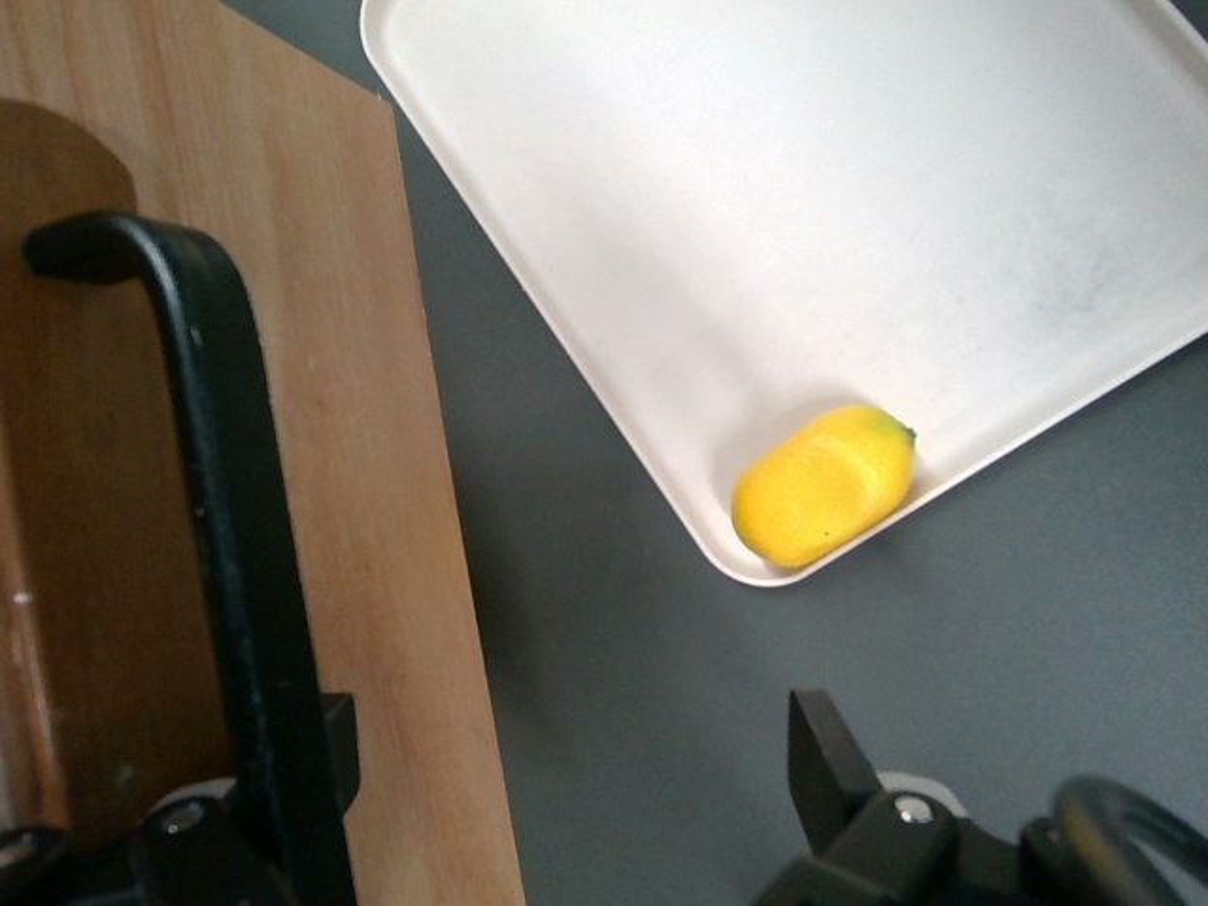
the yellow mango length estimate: 8.0 cm.
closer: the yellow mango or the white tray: The yellow mango.
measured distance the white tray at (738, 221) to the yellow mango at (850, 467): 12.8 cm.
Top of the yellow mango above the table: 4.7 cm.
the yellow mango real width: 4.7 cm.
